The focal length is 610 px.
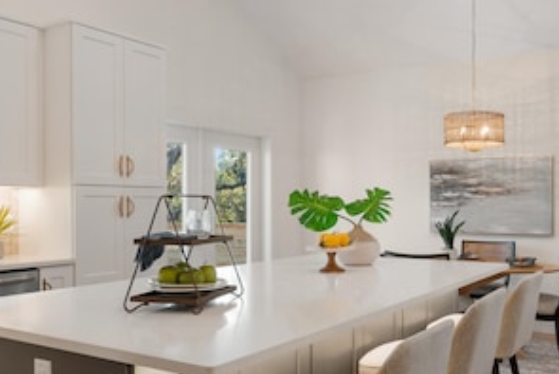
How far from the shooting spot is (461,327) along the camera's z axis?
1.97 metres

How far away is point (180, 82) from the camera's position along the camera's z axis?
18.2 ft

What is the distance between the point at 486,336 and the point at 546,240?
3.79 m

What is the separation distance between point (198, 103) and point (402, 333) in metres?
3.48

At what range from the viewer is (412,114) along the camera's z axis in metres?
6.33

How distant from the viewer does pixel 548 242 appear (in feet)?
17.7

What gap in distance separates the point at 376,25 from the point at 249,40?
51.6 inches

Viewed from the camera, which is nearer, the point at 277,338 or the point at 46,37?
the point at 277,338

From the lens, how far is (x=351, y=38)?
6.16m

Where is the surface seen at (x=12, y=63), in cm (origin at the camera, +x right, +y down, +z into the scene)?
(-164, -76, 420)

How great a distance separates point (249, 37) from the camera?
6.35m

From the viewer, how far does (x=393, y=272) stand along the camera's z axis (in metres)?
2.92

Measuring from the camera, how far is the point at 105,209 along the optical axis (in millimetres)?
4358

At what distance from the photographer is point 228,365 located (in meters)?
1.32

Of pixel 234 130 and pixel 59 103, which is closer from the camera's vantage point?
pixel 59 103

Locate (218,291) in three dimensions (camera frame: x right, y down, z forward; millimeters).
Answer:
(-187, 340, 1995)

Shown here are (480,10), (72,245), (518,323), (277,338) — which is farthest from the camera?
(480,10)

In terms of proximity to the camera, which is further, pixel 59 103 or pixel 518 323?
pixel 59 103

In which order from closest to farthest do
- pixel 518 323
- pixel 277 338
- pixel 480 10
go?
pixel 277 338, pixel 518 323, pixel 480 10

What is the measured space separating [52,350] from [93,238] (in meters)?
2.62

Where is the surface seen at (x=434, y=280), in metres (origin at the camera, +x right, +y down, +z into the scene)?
(0.68, 0.41, 2.58)

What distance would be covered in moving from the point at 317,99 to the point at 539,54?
2.49 meters

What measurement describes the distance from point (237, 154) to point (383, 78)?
5.75 feet
